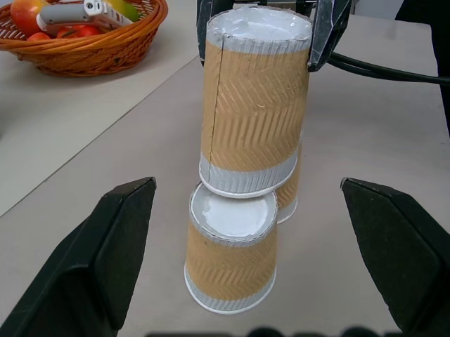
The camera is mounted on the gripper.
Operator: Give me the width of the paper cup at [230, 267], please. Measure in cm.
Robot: 5.5 cm
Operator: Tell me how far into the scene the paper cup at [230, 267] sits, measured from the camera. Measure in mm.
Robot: 154 mm
